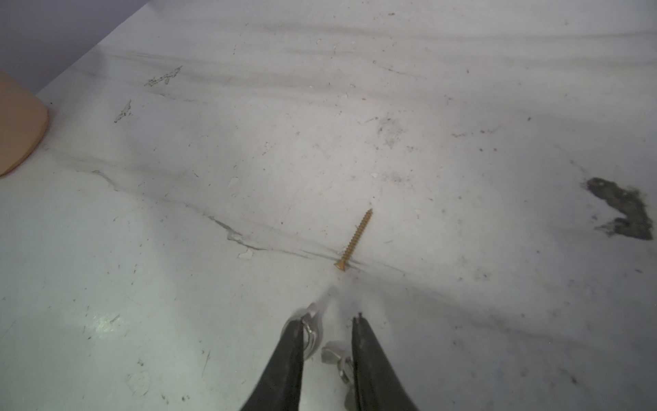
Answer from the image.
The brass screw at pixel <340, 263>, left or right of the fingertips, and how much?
right by 1.1 centimetres
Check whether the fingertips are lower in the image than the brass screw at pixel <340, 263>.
yes
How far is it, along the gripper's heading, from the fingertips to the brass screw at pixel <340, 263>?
4.1 centimetres
